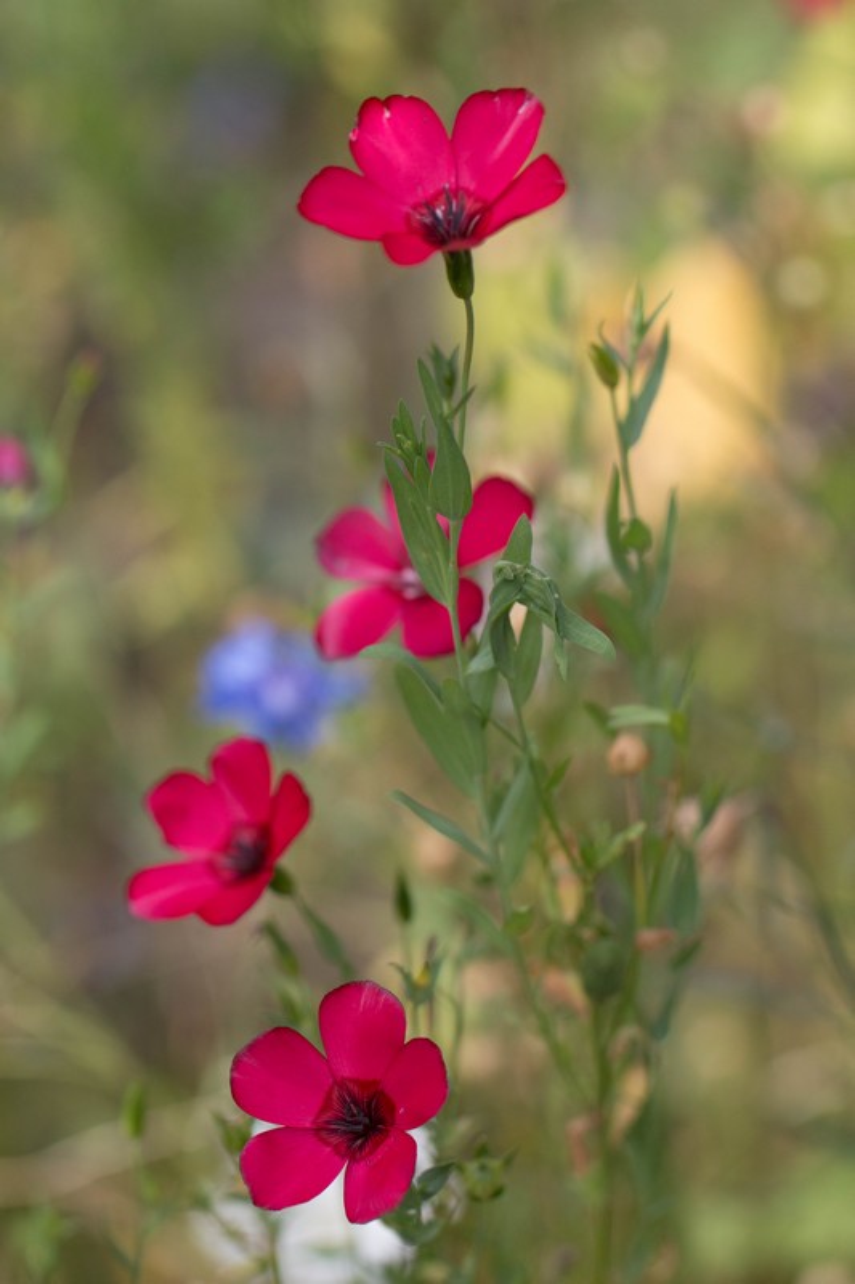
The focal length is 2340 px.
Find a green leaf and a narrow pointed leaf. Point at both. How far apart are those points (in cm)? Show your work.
Green leaf: at (421, 533), depth ≈ 28.4 cm
Narrow pointed leaf: at (438, 731), depth ≈ 29.4 cm
Gap across the image ≈ 2.4 cm
Depth gap = 29.4 - 28.4 = 1.0 cm
Straight-line distance = √(gap across the image² + depth gap²) = √(2.4² + 1.0²) = 2.6 cm
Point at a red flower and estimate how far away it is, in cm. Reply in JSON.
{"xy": [437, 174], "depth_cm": 30.2}
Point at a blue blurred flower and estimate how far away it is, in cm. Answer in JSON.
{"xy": [275, 684], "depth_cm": 51.3}
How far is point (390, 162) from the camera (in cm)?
29.9
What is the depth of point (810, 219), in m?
0.596
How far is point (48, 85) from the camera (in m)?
0.765
